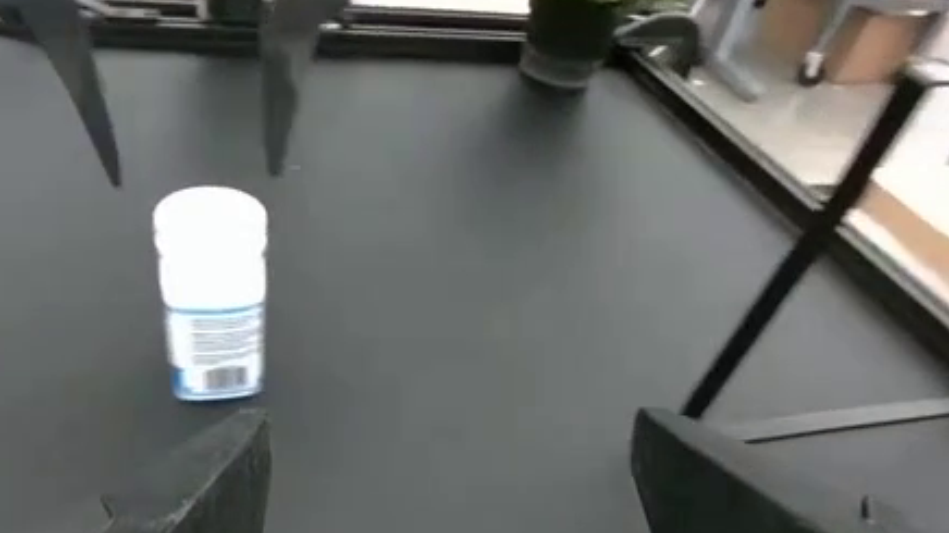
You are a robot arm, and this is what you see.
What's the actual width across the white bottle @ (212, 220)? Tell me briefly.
It measures about 4.0 cm.

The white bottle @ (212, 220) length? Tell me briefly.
9.1 cm or so.

